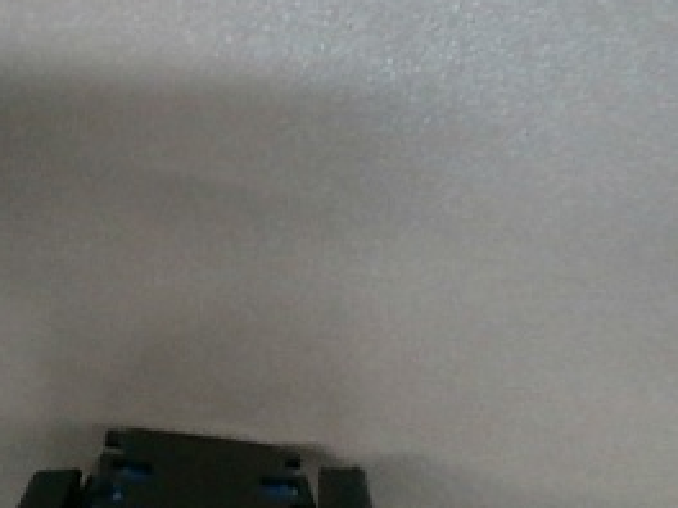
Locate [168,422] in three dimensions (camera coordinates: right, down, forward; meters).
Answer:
(-0.028, 0.027, 0.162)

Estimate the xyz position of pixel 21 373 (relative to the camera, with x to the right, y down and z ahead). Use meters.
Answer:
(-0.051, 0.019, 0.157)

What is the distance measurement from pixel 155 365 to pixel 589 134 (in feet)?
0.259

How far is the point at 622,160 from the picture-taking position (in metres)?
0.164

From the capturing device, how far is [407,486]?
6.67 inches

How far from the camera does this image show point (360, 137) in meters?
0.157

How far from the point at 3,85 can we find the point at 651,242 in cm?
10.7

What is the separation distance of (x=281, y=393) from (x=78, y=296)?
36mm

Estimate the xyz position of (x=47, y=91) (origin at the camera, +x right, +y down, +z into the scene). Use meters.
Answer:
(-0.045, -0.025, 0.150)

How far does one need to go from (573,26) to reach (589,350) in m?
0.053

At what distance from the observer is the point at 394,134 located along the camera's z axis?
158 millimetres

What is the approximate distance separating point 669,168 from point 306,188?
0.194 feet

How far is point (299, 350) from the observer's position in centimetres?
16.3

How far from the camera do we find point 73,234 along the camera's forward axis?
0.154 m

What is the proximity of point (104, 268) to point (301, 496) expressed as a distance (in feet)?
0.152

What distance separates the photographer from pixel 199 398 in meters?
0.162

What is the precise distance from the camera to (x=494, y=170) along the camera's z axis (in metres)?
0.161

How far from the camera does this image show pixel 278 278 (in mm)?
160
